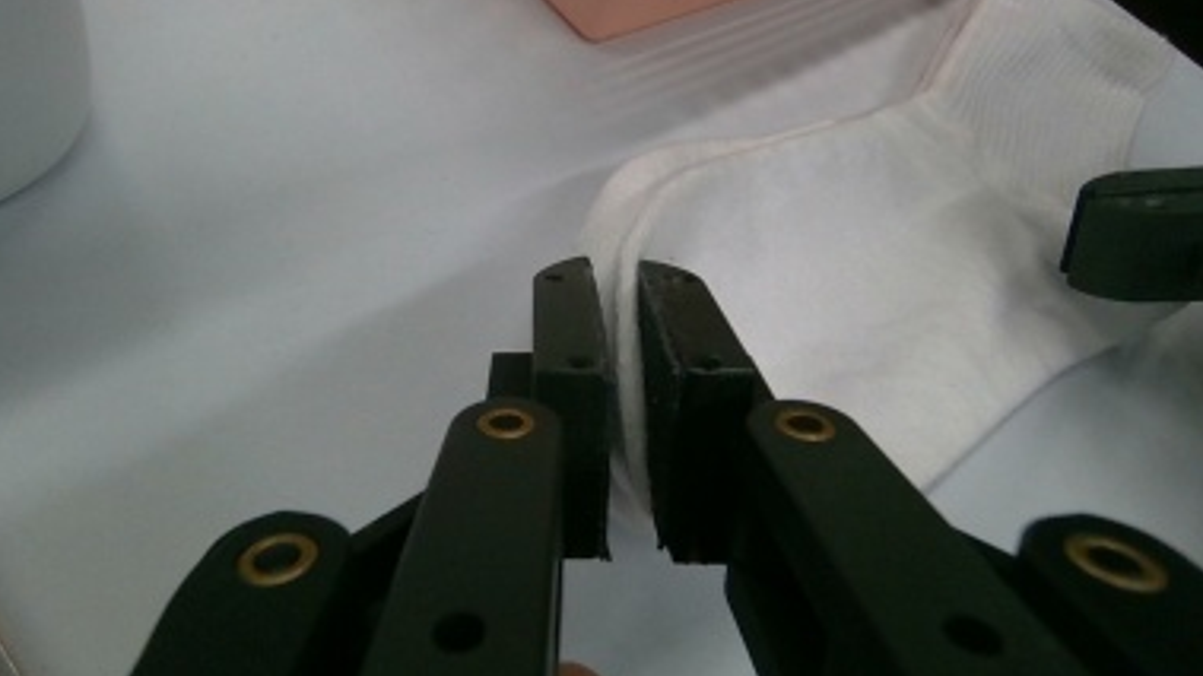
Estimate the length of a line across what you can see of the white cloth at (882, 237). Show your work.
Real size ≈ 8.5 cm
Edges: (822, 124), (986, 429)
Size in pixels = √((986 - 822)² + (429 - 124)²) = 346 px
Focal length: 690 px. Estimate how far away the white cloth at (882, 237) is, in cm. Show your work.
Depth = focal length · real size / size in pixels = 690 · 8.5 / 346 = 17.0 cm
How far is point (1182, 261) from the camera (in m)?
0.15
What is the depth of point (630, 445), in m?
0.09
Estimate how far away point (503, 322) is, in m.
0.14
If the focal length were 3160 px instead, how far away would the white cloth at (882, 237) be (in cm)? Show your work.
Depth = focal length · real size / size in pixels = 3160 · 8.5 / 346 = 77.6 cm
